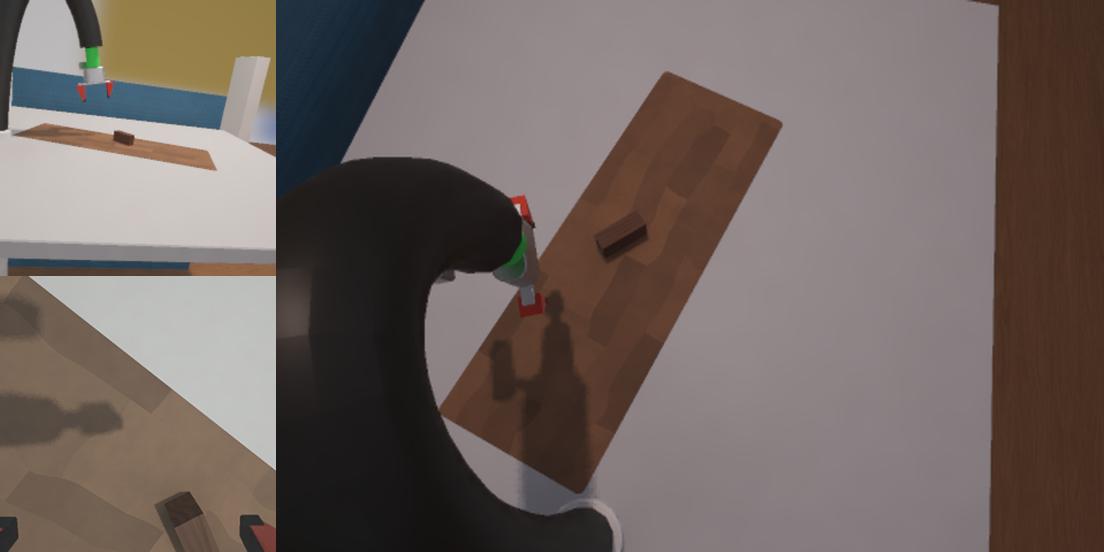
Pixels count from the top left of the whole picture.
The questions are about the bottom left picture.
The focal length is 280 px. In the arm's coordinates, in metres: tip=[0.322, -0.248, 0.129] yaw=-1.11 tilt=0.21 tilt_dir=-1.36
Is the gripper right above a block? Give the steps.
Block: pixel (191, 525)
Going straight down, the gripper lands at: (111, 430)
Offset right in the picture ≈ 0.055 m
Offset up in the picture ≈ -0.069 m
Picture right, in the arm's axes = (cos(yaw), sin(yaw)) = (cos(-1.11), sin(-1.11)) = (0.445, -0.896)
Picture up, in the arm's axes = (-sin(yaw), cos(yaw)) = (0.896, 0.445)
Move = offset right × picture right + offset up × picture up = 0.055 × (0.445, -0.896) + (-0.069) × (0.896, 0.445) = (-0.037, -0.080) m
Goal = tip + move = (0.322, -0.248) + (-0.037, -0.080) = (0.285, -0.328) m
Distance to move = √((-0.037)² + (-0.080)²) = 0.088 m
Lined up (within 0.02 m)? 0.088 ≥ 0.02, so no
